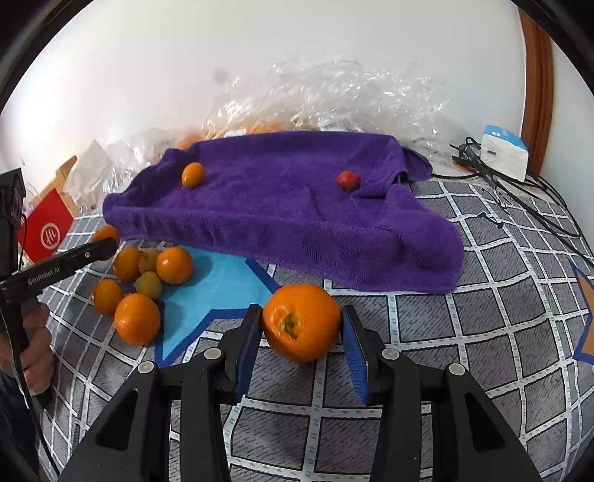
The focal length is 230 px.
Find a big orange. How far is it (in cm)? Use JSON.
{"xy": [300, 317], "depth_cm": 9.7}
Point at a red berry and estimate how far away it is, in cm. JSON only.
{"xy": [349, 181], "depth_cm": 20.8}
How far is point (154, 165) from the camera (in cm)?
28.2
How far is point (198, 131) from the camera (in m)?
0.395
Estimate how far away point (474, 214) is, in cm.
17.5
